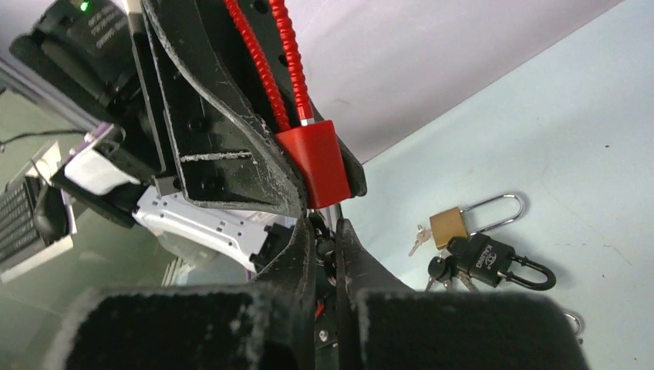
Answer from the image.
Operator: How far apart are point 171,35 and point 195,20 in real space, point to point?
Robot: Estimated: 1.4cm.
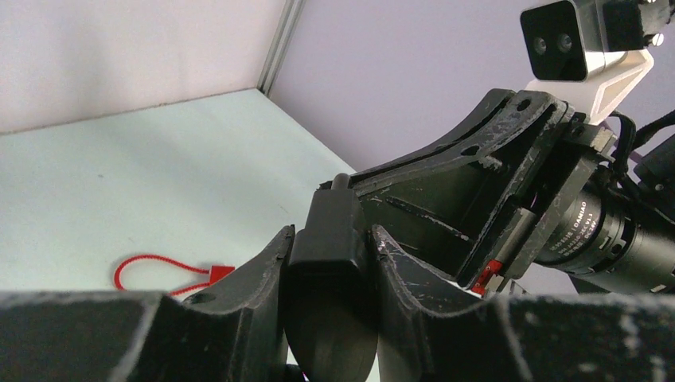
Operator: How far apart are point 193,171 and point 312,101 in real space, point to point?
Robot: Estimated: 39.8cm.
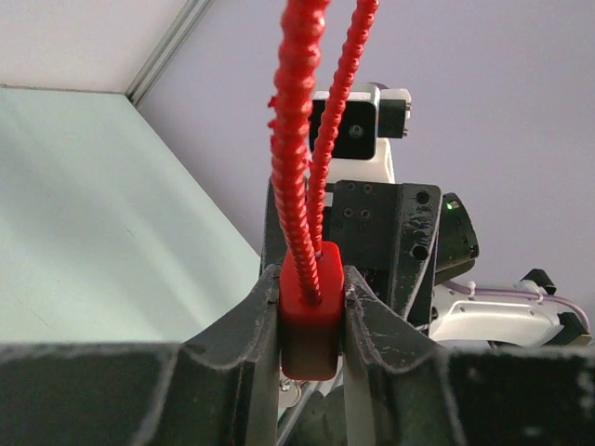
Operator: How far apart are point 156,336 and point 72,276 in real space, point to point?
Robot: Estimated: 14.0cm.
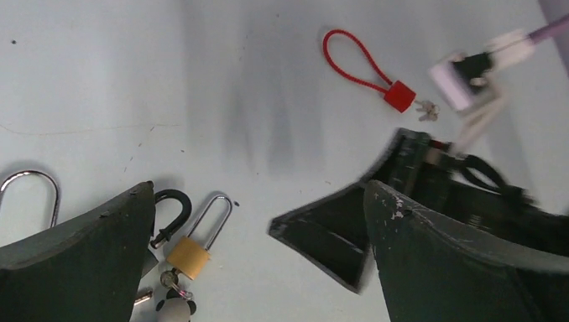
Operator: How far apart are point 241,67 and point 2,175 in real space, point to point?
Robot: Estimated: 24.5cm.
